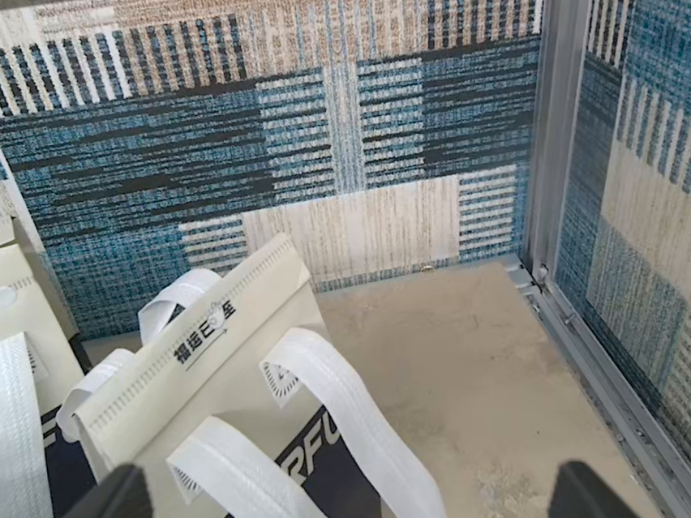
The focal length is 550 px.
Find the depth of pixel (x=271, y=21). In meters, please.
roughly 0.501 m
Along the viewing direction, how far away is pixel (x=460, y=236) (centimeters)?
roughly 68.6 cm
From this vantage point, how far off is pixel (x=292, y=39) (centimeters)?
roughly 51.5 cm
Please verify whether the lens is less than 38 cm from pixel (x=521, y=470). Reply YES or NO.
NO
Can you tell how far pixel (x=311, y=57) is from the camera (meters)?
roughly 0.529 m
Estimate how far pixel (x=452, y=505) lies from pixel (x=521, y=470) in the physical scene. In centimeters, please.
roughly 6.7 cm
